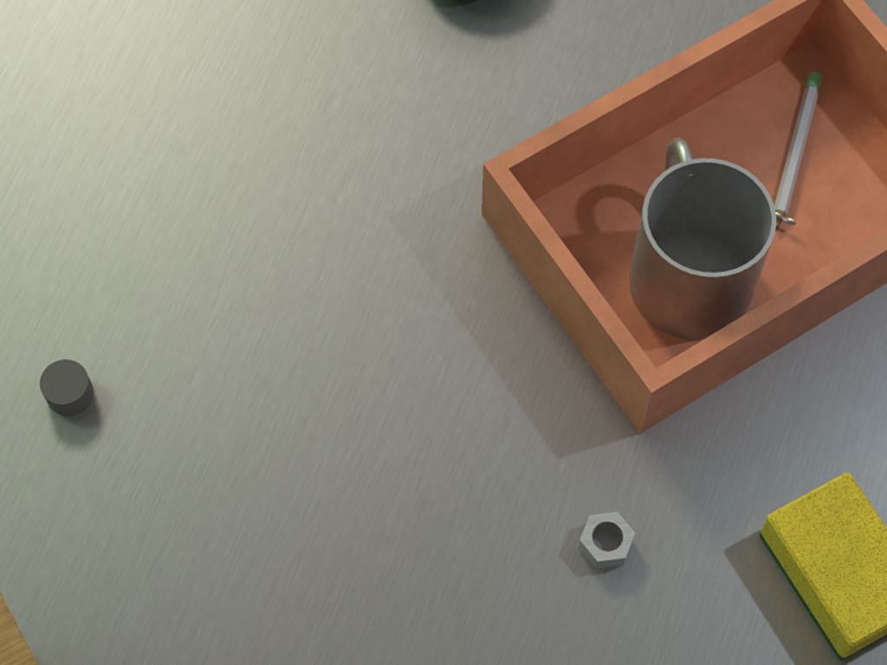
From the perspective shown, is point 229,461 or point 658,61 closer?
point 229,461

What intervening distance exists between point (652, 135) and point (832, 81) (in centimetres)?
14.3

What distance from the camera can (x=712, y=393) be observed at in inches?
50.60

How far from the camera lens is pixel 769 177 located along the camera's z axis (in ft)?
4.43

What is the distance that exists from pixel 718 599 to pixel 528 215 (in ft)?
0.94

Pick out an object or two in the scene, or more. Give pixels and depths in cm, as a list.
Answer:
- pencil (797, 145): 135.0 cm
- mug (702, 236): 132.6 cm

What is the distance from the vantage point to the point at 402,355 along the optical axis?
1.30m

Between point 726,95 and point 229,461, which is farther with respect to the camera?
point 726,95

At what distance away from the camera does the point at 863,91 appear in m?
1.37

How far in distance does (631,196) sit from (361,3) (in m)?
0.26

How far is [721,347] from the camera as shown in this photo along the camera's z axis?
1218mm

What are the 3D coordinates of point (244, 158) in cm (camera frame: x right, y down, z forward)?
(-14.5, -12.7, 136.1)

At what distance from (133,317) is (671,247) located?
38.3 cm

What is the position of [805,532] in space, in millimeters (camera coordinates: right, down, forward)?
(233, 129, 1204)

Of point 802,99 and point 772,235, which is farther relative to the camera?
point 802,99

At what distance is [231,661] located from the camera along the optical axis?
121.0cm

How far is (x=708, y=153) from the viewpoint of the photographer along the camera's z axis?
135.8cm

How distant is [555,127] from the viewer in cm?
128.5
